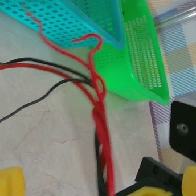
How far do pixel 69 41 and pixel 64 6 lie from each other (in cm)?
12.4

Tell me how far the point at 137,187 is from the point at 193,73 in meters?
0.722

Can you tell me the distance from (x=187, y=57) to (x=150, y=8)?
22.5cm

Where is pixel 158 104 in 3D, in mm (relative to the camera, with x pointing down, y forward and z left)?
(22, 827, -223)

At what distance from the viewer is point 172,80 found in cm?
82.0

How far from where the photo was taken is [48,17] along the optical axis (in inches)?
11.72

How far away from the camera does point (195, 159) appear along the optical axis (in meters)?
0.150

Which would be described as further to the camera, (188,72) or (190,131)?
(188,72)

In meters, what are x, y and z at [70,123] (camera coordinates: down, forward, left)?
(0.043, 0.374, 0.046)

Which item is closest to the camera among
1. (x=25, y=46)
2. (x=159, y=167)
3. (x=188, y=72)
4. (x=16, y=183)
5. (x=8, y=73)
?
(x=16, y=183)

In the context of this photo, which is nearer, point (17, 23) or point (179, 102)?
point (179, 102)

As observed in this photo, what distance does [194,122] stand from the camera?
14.4 centimetres

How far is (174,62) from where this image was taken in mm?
831

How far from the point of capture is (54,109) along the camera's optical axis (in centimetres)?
34.9

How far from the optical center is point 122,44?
37.3cm

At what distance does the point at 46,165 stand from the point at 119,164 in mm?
212

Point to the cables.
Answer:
[100,106]

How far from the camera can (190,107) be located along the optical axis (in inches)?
5.64
